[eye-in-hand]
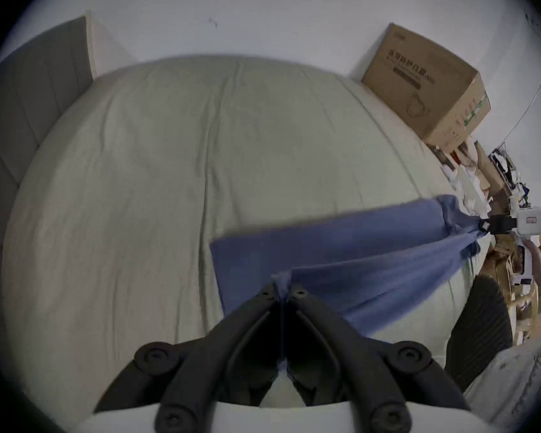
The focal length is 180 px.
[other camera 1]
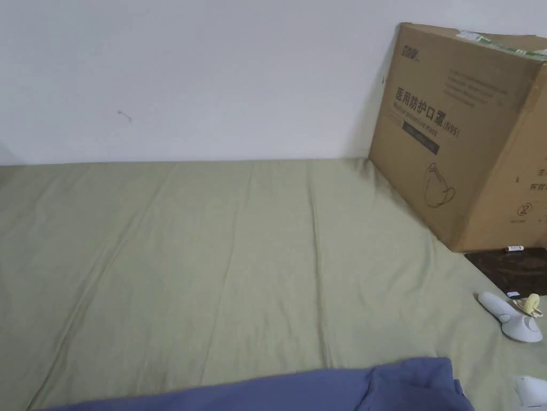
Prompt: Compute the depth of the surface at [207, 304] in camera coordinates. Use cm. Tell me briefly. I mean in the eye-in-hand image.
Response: I'd estimate 16.1 cm.

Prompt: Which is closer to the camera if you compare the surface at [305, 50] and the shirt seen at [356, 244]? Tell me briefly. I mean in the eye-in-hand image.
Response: The shirt seen at [356, 244] is closer.

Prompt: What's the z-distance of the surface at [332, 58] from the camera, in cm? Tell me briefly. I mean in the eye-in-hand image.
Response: Its depth is about 71.4 cm.

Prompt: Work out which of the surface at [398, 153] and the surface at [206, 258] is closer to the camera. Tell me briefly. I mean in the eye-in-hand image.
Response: The surface at [206, 258].

